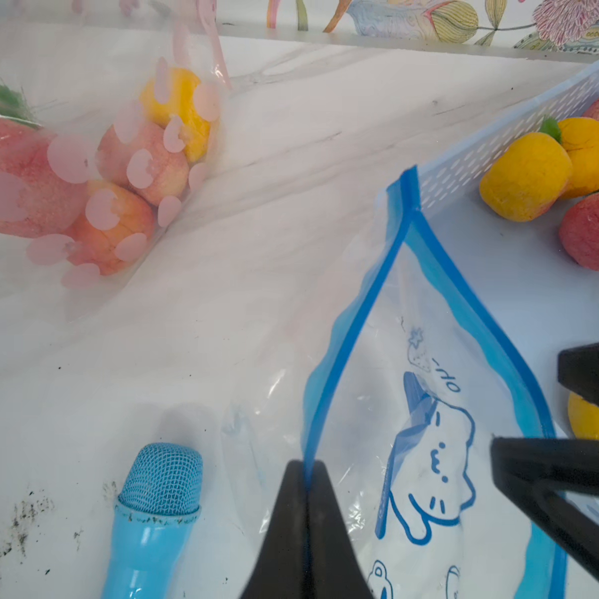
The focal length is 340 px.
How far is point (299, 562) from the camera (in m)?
0.06
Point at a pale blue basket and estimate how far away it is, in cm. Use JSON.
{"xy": [557, 306], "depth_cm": 28.5}
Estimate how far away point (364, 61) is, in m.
0.38
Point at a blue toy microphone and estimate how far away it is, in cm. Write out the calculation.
Position in the image: (158, 500)
Opposite edges: (114, 517), (190, 529)
Span in the image = √((190 − 114)² + (529 − 517)²) = 77 px
True span ≈ 4.0 cm
Depth = focal length × true span / span in the image = 340 × 4.0 / 77 = 17.7 cm
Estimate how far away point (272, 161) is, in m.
0.32
